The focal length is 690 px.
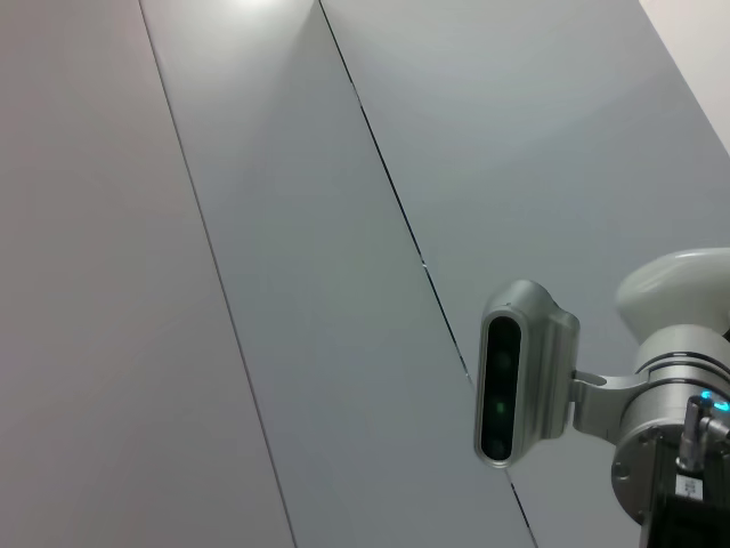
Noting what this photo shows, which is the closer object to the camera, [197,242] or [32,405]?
[32,405]

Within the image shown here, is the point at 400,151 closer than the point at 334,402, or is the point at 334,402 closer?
the point at 334,402

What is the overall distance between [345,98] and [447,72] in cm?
16.7

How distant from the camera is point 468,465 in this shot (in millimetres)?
879

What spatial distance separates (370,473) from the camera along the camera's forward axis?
0.72 metres

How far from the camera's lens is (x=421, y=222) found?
3.413 feet

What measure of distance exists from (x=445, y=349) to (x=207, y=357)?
440mm

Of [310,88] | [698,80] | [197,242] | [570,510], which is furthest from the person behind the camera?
[698,80]

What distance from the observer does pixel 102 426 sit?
1.672 feet

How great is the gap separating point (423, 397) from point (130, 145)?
18.04 inches

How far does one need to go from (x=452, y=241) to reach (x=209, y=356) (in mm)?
483

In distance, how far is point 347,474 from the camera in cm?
69.7

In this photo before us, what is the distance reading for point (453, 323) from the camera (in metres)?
1.00

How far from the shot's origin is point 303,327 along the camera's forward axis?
75.3 cm

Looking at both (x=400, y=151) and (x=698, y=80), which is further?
(x=698, y=80)

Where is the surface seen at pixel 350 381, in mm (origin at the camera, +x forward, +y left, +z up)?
(772, 7, -117)

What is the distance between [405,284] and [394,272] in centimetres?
2.5

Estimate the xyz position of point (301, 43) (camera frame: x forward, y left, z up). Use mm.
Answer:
(1054, 84, 352)

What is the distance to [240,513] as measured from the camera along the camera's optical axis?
572 millimetres

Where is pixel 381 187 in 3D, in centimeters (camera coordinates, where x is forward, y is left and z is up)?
(105.2, -3.7, 13.6)

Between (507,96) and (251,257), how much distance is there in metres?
0.45

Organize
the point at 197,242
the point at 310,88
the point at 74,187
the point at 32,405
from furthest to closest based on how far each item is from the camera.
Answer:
the point at 310,88, the point at 197,242, the point at 74,187, the point at 32,405

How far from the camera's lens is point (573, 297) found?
0.89 m
